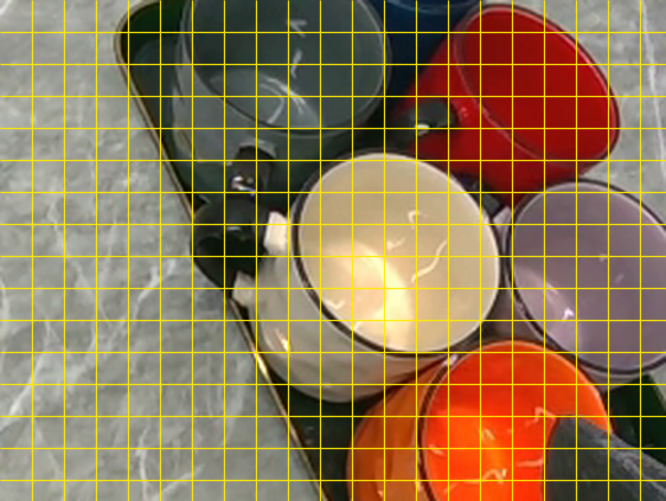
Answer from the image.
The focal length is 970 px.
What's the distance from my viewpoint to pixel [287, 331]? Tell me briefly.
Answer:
Judging by eye, pixel [287, 331] is 391 millimetres from the camera.
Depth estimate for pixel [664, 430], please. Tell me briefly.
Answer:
In camera coordinates, pixel [664, 430] has a depth of 468 millimetres.
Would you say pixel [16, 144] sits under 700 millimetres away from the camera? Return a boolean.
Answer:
True
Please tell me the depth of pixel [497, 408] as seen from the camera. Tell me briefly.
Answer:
The distance between the lens and pixel [497, 408] is 427 millimetres.
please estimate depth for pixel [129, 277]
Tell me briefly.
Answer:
Pixel [129, 277] has a depth from the camera of 441 millimetres.
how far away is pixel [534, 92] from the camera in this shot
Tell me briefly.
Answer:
Pixel [534, 92] has a depth from the camera of 472 millimetres.
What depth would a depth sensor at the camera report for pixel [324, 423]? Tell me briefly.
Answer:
The z-distance from the camera to pixel [324, 423] is 431 millimetres.
